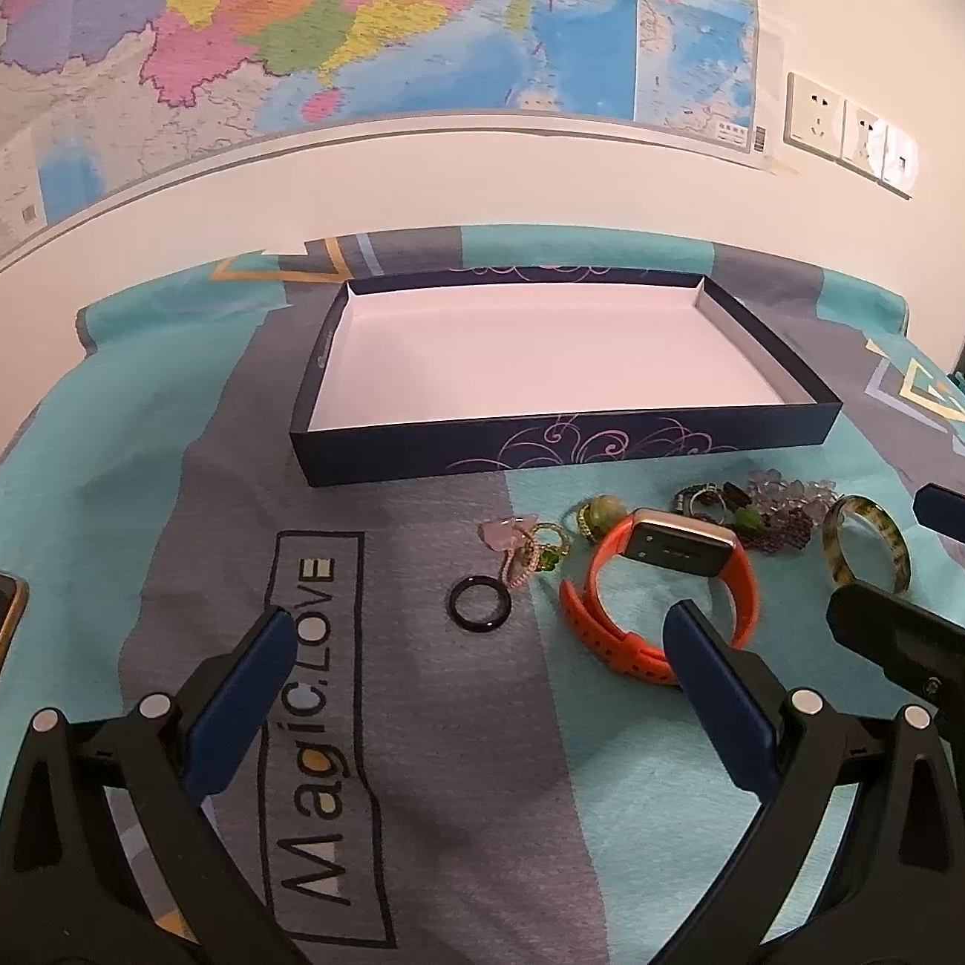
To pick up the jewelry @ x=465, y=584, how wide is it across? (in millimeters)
That'd be about 23 mm.

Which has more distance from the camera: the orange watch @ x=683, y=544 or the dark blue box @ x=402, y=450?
The dark blue box is more distant.

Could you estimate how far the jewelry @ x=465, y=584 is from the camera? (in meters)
Approximately 0.166 m.

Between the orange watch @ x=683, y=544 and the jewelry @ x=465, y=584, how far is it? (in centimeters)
Looks like 8.3 cm.

